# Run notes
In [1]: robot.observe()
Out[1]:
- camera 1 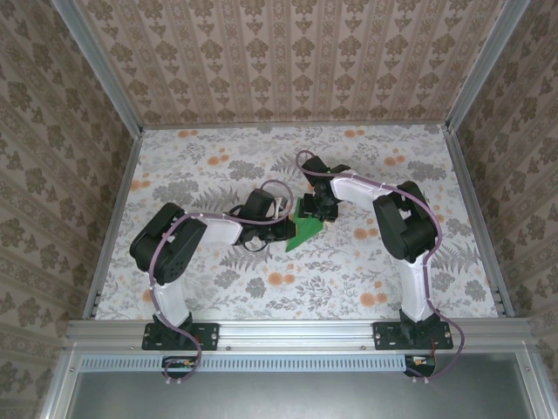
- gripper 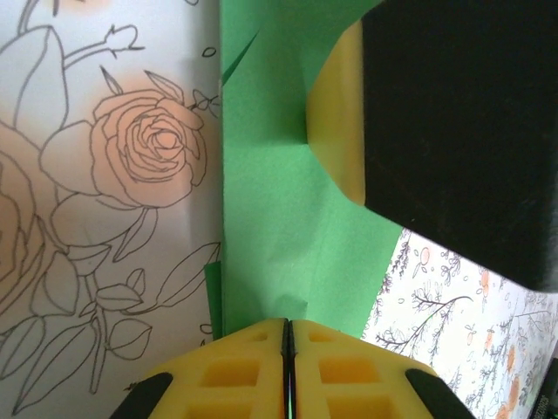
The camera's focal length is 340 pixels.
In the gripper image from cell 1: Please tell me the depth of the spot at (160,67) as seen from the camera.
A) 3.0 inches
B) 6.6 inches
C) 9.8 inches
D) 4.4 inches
A
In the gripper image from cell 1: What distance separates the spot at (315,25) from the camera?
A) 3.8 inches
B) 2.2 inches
A
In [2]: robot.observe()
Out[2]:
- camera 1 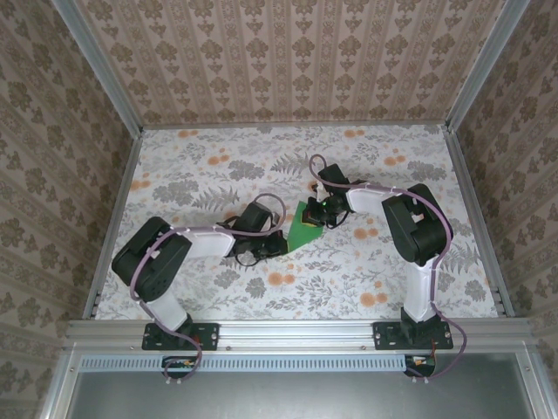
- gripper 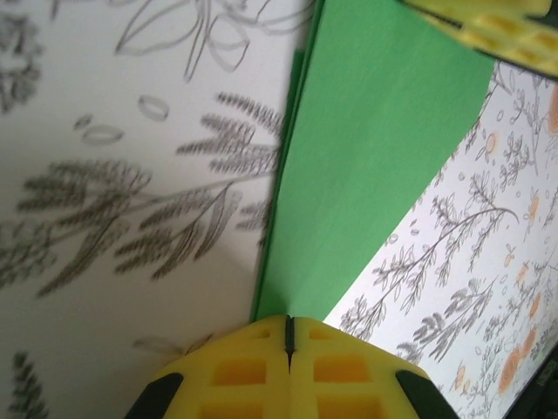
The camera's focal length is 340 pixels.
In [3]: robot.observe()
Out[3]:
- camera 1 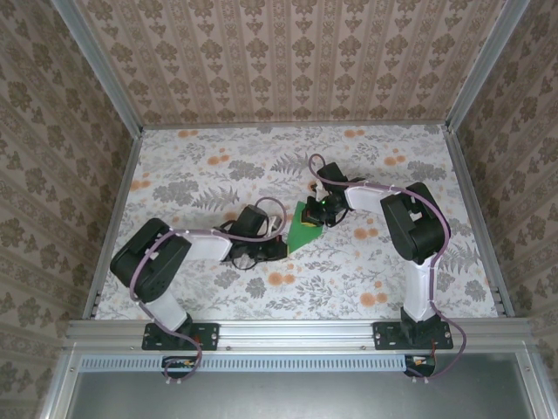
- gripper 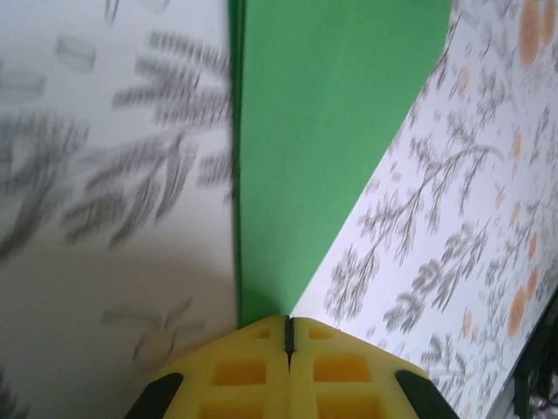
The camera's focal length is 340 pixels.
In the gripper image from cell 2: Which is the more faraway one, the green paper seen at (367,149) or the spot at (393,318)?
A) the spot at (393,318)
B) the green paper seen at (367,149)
A
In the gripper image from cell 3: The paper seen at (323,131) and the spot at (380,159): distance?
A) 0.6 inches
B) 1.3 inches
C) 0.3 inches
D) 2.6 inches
B
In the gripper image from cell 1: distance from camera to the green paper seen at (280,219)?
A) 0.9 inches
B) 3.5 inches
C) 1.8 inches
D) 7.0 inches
B
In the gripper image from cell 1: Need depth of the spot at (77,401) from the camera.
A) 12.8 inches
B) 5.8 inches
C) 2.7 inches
C
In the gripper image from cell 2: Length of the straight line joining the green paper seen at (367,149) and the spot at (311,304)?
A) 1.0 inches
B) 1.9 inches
B
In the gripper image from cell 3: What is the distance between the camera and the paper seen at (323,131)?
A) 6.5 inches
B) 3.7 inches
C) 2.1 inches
B
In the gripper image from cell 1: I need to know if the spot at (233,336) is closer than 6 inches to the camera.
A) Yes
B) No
A
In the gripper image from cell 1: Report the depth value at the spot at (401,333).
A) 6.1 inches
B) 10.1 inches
A
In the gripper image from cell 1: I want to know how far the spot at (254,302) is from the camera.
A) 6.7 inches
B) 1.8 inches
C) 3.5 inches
C
